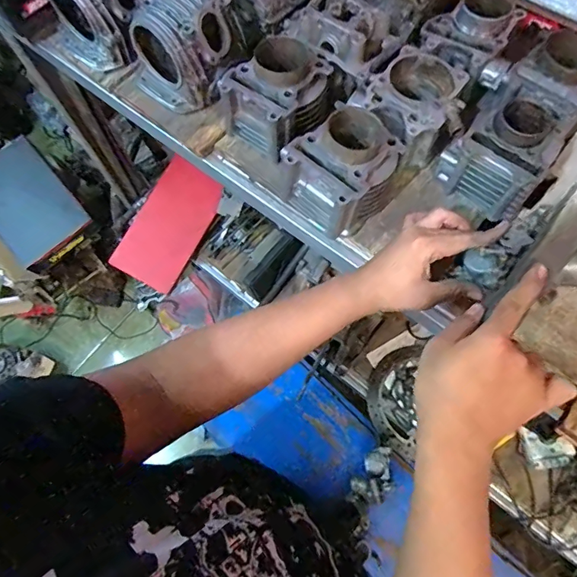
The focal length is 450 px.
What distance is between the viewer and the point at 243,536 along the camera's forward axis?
1.116ft

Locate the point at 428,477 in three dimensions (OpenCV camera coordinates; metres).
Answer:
(0.112, 0.152, 0.361)

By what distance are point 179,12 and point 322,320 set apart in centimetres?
39.6

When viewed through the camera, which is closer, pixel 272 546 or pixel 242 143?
pixel 272 546

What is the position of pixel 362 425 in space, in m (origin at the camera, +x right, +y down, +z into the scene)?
(0.166, 0.309, 1.015)

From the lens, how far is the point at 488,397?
1.172ft

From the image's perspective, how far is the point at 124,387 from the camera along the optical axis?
39.8 centimetres

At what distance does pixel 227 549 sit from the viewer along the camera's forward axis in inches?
12.66

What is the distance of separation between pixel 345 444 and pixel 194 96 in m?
0.762

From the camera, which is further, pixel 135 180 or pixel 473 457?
pixel 135 180

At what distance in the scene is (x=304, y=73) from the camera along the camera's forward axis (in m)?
0.533

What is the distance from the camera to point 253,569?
332 mm

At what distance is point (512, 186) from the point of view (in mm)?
489

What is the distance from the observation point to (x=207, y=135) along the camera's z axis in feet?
1.944

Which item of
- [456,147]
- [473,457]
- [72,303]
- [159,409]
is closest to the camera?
[473,457]

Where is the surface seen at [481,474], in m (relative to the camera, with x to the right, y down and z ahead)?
(0.151, 0.146, 0.353)

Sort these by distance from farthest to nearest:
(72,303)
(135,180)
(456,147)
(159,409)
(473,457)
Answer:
1. (72,303)
2. (135,180)
3. (456,147)
4. (159,409)
5. (473,457)

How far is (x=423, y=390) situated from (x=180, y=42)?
0.475m

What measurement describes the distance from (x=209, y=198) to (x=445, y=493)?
34.39 inches

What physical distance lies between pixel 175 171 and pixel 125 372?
0.752 meters

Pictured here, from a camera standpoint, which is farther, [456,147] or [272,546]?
[456,147]

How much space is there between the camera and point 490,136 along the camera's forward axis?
505 millimetres

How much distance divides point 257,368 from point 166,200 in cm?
75.2
